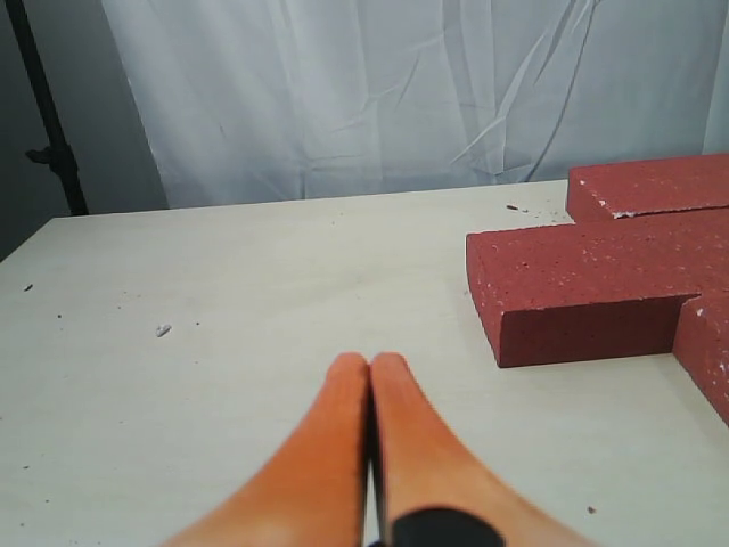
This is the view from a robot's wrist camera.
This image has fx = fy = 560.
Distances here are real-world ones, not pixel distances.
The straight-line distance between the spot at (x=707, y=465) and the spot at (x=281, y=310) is 31.9 cm.
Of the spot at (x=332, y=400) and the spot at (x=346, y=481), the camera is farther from the spot at (x=332, y=400).
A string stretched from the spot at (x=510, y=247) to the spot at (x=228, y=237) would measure 31.8 cm.
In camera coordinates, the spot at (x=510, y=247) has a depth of 45.0 cm.
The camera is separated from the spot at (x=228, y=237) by 62.1 cm.
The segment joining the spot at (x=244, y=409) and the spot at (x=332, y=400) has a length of 31.1 cm.
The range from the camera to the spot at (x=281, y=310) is 48.5 cm.
